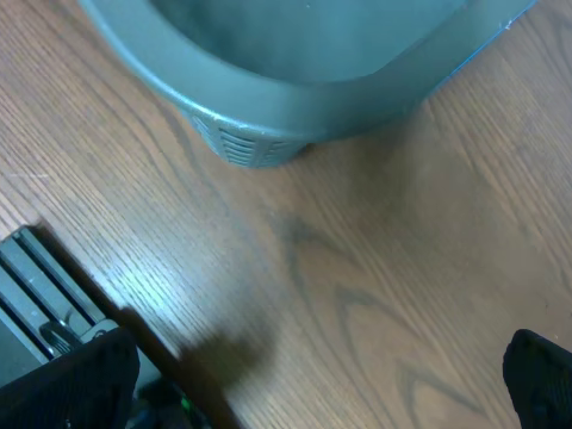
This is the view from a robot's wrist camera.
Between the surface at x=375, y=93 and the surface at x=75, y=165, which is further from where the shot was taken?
the surface at x=75, y=165

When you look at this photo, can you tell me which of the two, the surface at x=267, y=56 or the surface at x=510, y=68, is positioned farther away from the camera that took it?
the surface at x=510, y=68

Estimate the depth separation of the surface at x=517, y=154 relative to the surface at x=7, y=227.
3.3 in

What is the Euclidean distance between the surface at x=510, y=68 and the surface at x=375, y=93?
17.0 in

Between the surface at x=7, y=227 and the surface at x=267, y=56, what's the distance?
11.1 in

